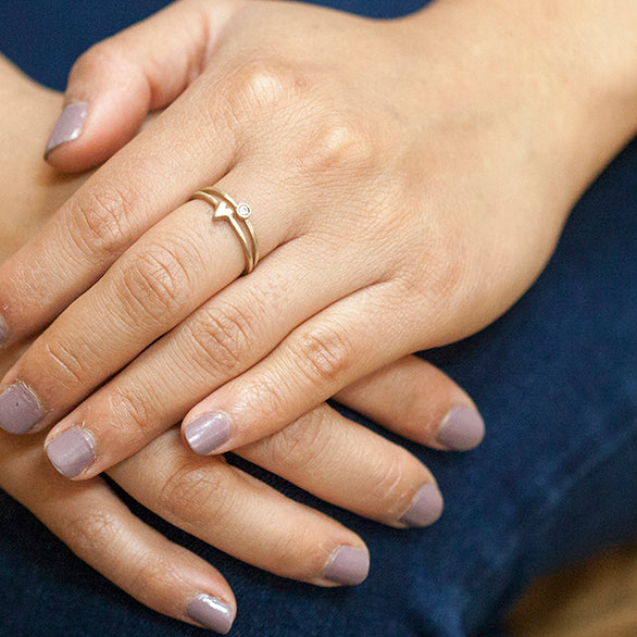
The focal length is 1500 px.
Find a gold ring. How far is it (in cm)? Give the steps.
Location: (234, 221)
Opposite edges: (211, 188), (255, 263)
Span in pixels = √((255 − 211)² + (263 − 188)²) = 87 px
Actual span ≈ 1.8 cm
Distance from the camera = focal length × actual span ÷ span in pixels = 1500 × 1.8 ÷ 87 = 31.0 cm
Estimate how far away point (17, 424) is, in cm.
31.4
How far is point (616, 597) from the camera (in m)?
0.417
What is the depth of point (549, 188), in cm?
33.9
